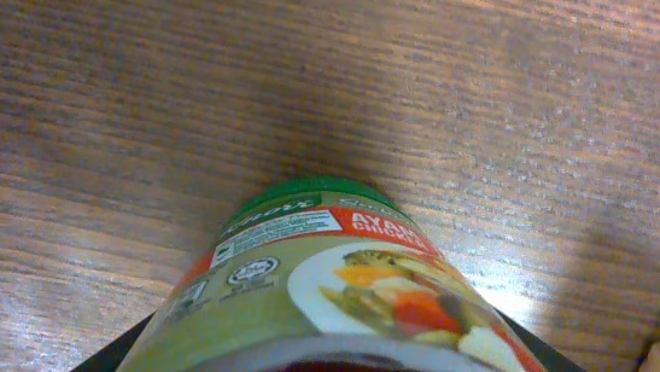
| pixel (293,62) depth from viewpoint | 113 mm |
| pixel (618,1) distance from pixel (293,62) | 96 mm |
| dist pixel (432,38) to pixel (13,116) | 124 mm |
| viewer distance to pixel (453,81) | 116 mm |
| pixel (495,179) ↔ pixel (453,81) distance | 33 mm |
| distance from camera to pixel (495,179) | 122 mm |
